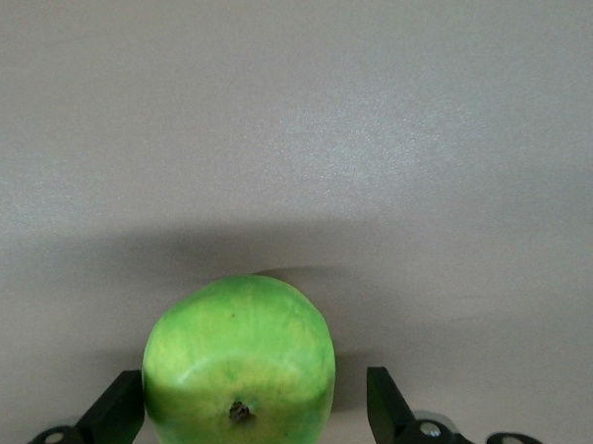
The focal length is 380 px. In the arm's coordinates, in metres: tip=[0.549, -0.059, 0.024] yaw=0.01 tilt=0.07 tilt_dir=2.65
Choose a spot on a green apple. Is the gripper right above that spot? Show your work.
Green apple: pixel (239, 388)
Where the gripper would land: (255, 375)
Error right in the image ≈ -0.002 m
Error up in the image ≈ 0.011 m (measured in the arm's xy plane; from this camera angle, the point appears below the landing spot)
Image right, in the arm's axes = (cos(yaw), sin(yaw)) = (cos(0.01), sin(0.01)) = (1.000, 0.010)
Image up, in the arm's axes = (-sin(yaw), cos(yaw)) = (-0.010, 1.000)
Move = error right * image right + error up * image up = -0.002 * (1.000, 0.010) + 0.011 * (-0.010, 1.000) = (-0.002, 0.011) m
Goal = tip + move = (0.549, -0.059) + (-0.002, 0.011) = (0.547, -0.048) m
Length of the move = sqrt((-0.002)^2 + 0.011^2) = 0.011 m
Lined up (within 0.02 m)? 0.011 < 0.02, so yes
